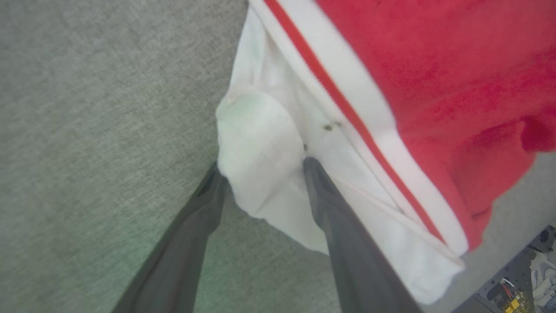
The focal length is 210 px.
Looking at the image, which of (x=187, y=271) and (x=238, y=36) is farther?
(x=238, y=36)

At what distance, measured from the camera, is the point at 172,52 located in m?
0.08

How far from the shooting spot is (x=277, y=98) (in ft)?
0.29

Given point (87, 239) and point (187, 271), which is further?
point (87, 239)

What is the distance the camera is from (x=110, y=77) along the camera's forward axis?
82 mm

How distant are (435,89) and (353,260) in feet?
0.30

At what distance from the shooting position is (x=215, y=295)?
99 mm

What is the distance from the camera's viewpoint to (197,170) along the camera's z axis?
90 millimetres

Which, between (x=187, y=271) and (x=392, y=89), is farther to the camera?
(x=392, y=89)

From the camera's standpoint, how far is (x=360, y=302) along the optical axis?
0.05m

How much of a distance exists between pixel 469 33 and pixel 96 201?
7.31 inches

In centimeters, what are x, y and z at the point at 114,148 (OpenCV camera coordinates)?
(-6.6, -0.1, 8.4)

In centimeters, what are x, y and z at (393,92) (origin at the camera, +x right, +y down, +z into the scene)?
(5.3, -2.6, 9.7)

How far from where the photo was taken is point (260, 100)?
3.35 inches

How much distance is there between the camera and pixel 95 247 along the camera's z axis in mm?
87

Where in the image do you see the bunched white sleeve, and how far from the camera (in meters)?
[260, 143], 0.086 meters

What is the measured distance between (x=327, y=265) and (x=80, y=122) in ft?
0.42

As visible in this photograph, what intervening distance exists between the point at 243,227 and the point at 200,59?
74mm
